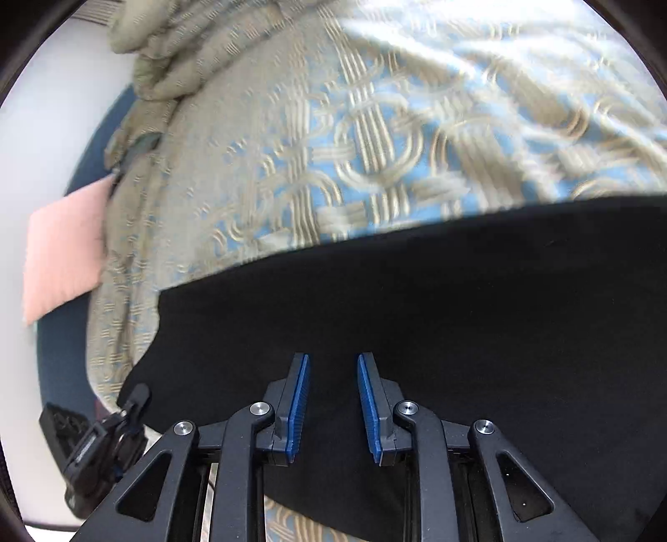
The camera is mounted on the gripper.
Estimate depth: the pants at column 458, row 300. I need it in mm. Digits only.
95
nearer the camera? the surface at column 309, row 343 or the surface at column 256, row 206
surface at column 309, row 343
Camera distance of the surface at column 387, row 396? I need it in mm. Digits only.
85
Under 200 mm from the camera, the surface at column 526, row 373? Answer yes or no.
Yes.
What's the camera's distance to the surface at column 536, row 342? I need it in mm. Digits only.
74
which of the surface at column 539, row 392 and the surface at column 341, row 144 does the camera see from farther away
surface at column 341, row 144
